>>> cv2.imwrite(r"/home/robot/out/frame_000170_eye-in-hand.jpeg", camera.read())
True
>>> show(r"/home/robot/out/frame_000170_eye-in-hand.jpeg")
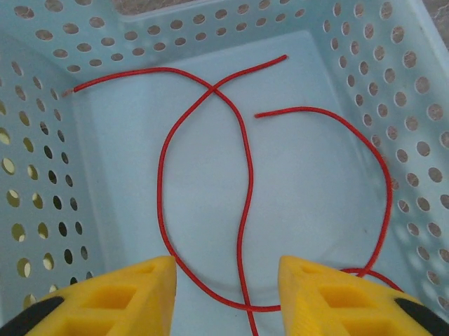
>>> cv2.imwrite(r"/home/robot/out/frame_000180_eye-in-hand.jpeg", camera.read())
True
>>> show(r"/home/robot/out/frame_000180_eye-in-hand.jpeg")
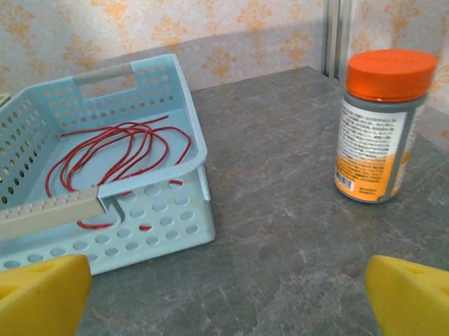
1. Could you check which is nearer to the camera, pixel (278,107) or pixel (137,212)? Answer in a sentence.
Of the two, pixel (278,107) and pixel (137,212), the one nearest the camera is pixel (137,212).
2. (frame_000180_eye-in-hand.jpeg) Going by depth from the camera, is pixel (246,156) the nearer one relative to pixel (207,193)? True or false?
False
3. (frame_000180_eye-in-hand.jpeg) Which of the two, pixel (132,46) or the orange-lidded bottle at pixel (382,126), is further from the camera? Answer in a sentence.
Looking at pixel (132,46) and the orange-lidded bottle at pixel (382,126), the one further back is pixel (132,46).
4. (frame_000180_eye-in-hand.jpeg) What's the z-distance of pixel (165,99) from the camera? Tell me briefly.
Pixel (165,99) has a depth from the camera of 412 mm.
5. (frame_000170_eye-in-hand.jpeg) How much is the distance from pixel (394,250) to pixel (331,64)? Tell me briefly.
From pixel (394,250) to pixel (331,64) it is 139 mm.
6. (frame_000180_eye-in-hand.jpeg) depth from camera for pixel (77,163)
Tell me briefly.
Pixel (77,163) has a depth from the camera of 333 mm.
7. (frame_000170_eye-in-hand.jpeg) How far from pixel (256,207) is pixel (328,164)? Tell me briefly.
The straight-line distance between pixel (328,164) and pixel (256,207) is 60 mm.
